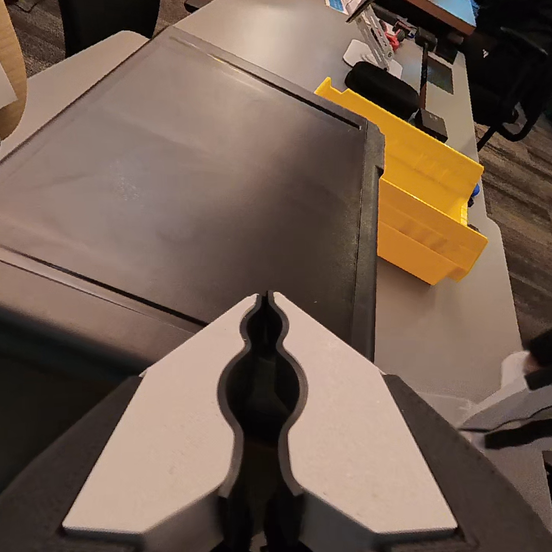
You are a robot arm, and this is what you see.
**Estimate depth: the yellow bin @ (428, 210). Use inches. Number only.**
20.9

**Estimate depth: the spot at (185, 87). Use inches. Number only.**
9.7

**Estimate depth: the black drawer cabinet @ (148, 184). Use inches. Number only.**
7.1

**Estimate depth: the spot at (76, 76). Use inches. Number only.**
24.5

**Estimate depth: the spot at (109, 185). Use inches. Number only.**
6.7

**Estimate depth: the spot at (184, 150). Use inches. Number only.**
8.1

